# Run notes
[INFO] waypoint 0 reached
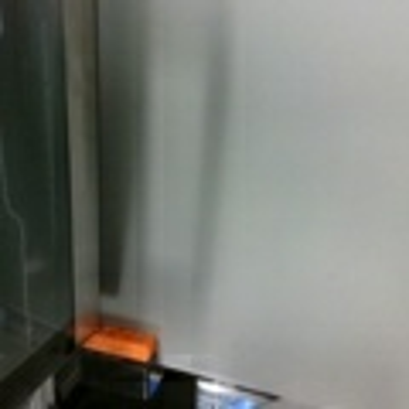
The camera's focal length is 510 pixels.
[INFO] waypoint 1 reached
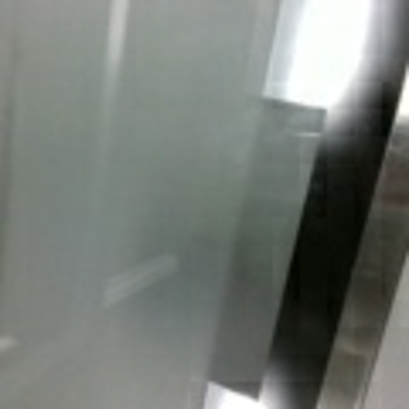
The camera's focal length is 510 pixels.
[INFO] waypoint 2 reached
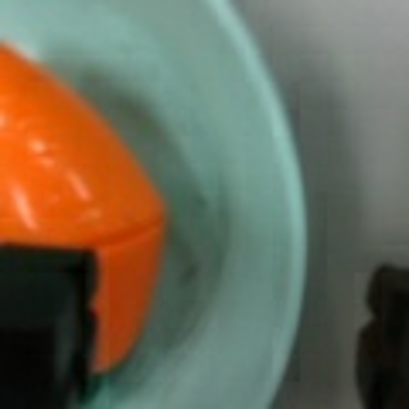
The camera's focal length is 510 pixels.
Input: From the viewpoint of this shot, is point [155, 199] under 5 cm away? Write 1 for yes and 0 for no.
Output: 0
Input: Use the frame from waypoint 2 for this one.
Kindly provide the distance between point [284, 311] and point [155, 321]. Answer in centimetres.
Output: 5.4 cm
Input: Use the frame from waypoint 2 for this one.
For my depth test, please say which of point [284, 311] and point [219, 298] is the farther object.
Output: point [219, 298]
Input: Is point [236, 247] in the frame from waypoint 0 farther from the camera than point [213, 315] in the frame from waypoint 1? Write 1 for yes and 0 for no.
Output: 1
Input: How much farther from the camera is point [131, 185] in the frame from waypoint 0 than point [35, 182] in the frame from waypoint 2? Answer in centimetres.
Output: 25.5 cm
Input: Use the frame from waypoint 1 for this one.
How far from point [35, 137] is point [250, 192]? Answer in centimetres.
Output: 8.8 cm
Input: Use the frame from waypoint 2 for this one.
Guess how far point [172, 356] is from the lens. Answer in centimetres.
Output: 12.0 cm
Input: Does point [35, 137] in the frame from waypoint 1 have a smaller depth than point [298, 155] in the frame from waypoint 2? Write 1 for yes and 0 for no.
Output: 0
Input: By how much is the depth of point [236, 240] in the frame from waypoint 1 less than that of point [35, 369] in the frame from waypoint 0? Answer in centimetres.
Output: 14.0 cm
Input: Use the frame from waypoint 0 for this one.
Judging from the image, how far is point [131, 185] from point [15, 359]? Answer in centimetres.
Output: 13.3 cm
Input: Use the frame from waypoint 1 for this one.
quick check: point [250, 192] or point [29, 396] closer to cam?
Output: point [250, 192]
